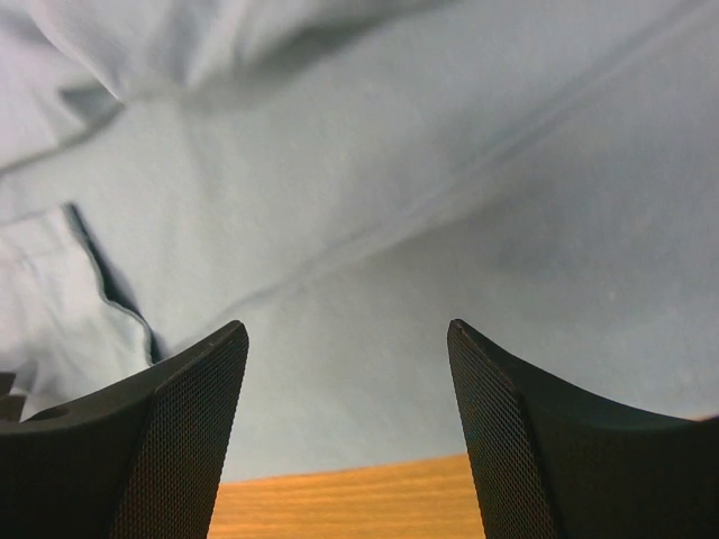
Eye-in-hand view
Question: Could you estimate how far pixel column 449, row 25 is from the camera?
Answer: 14.8 centimetres

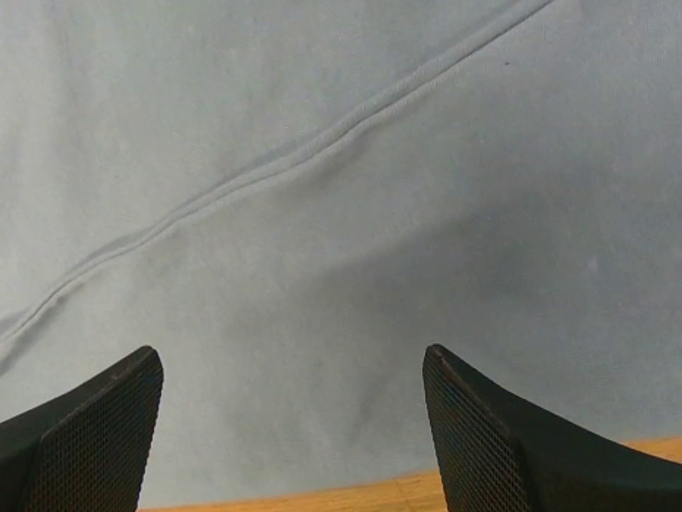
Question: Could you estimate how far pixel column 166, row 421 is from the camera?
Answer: 22.5 centimetres

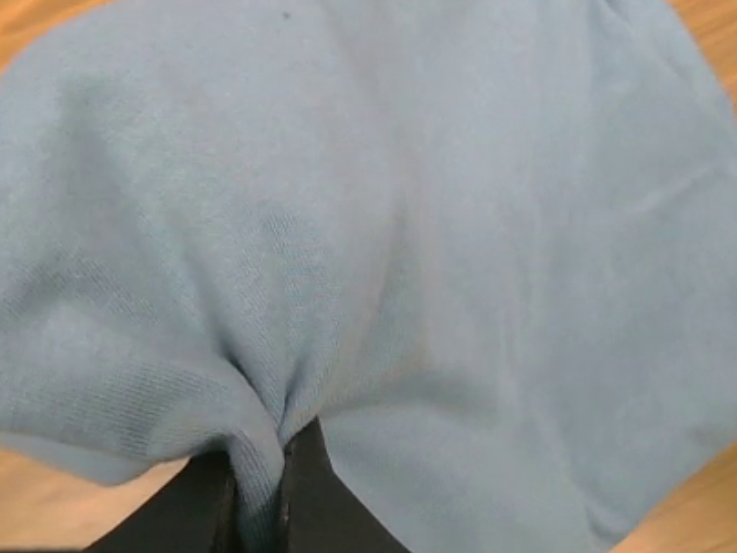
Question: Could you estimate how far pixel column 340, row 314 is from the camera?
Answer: 13.2 centimetres

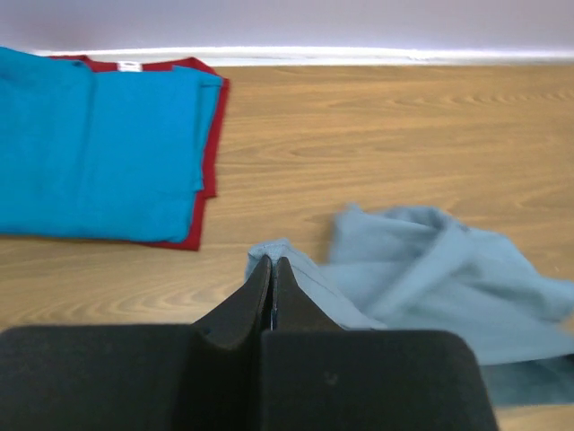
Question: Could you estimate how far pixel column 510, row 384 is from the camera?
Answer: 39.3 centimetres

